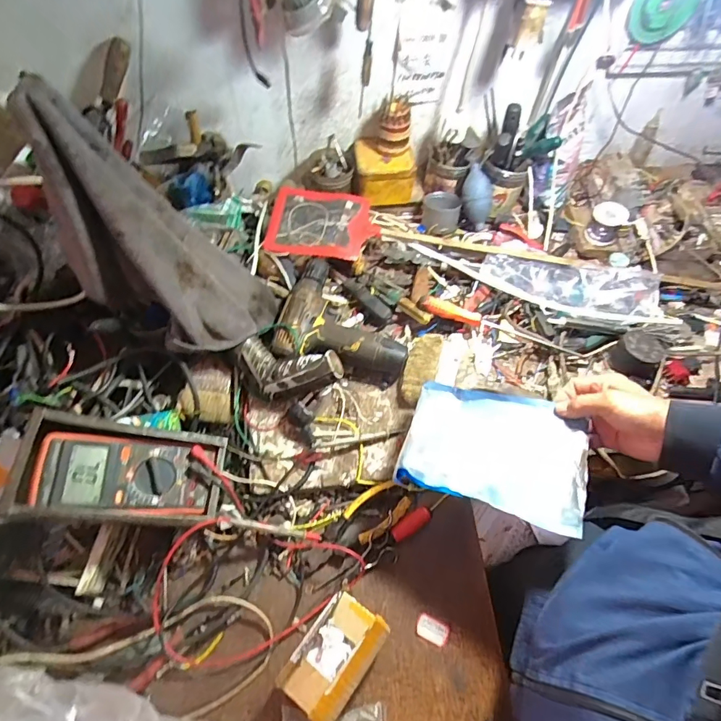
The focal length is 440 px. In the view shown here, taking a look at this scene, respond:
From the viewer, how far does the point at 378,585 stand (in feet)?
1.796

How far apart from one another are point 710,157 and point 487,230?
530 millimetres

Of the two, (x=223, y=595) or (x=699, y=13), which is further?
(x=699, y=13)

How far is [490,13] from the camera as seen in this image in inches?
29.26

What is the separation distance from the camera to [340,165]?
2.807 ft

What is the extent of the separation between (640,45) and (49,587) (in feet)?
3.880

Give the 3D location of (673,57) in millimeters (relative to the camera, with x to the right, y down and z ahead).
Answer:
(556, -540, 791)

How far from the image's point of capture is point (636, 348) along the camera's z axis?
0.664m

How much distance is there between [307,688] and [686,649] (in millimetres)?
350

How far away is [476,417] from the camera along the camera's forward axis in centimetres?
55.7

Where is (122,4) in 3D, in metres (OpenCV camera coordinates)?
(-0.323, -0.483, 0.603)

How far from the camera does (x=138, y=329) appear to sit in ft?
1.956

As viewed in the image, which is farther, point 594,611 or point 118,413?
point 118,413

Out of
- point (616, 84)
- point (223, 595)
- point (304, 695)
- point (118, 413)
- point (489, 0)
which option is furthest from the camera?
point (616, 84)

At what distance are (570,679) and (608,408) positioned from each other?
0.862ft

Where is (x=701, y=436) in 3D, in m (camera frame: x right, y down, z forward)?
(0.334, 0.074, 0.436)

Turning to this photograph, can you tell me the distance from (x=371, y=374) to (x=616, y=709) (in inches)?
17.80

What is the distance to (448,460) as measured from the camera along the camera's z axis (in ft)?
1.720

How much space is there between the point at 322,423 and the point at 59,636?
0.381 m

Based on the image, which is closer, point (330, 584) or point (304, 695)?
point (304, 695)

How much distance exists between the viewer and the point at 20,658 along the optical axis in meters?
0.472

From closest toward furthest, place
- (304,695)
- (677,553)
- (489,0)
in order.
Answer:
1. (677,553)
2. (304,695)
3. (489,0)

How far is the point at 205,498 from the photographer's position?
0.535 metres
